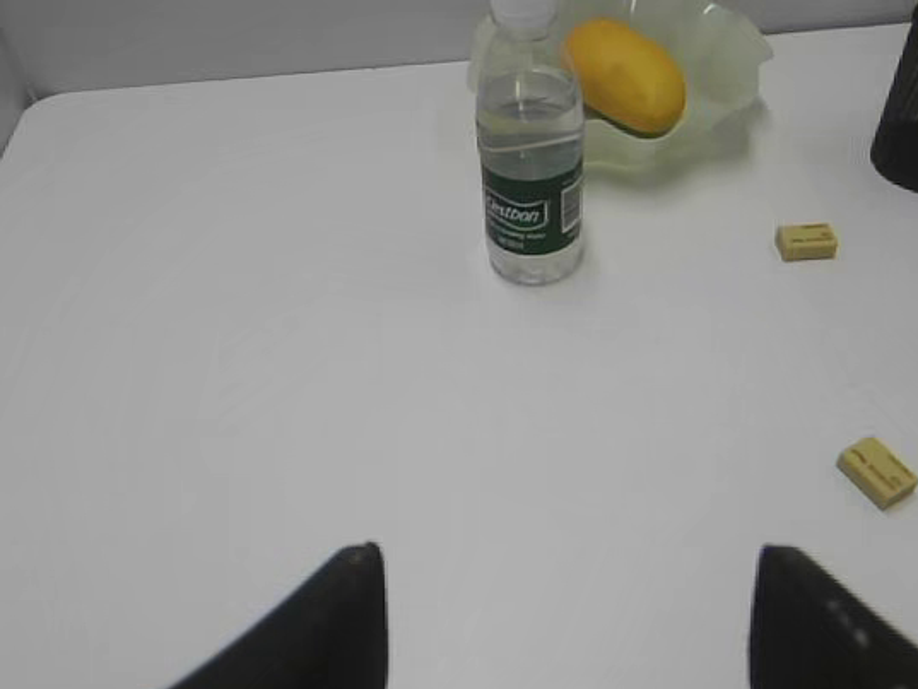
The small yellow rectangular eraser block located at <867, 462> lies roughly 327 mm from the fingertips.
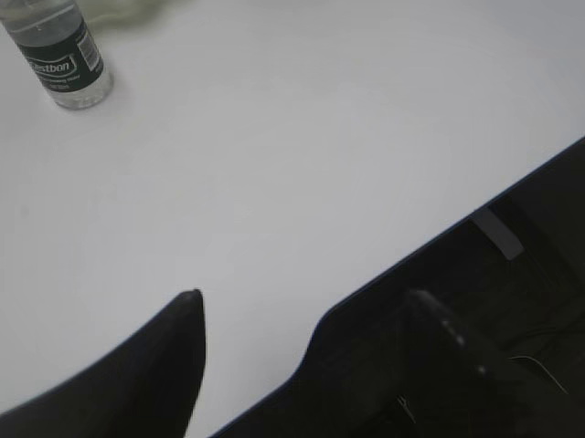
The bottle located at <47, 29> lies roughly 354 mm from the fingertips.
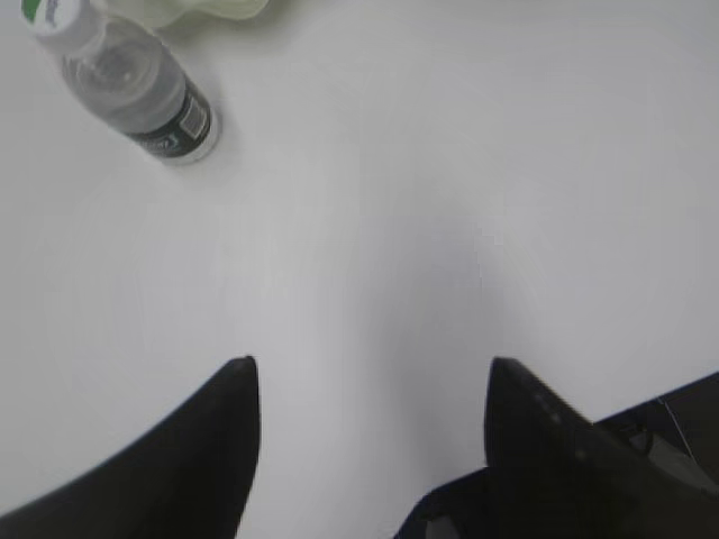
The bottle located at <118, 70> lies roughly 257 mm from the fingertips.
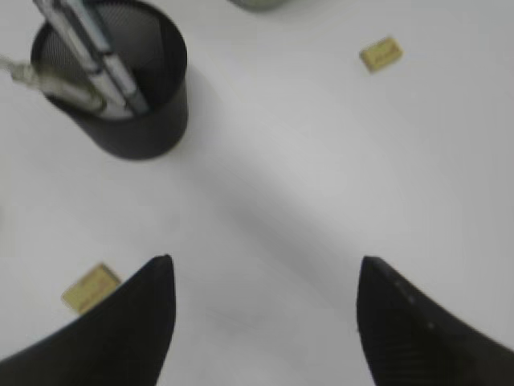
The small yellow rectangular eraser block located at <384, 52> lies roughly 277 mm from the fingertips.
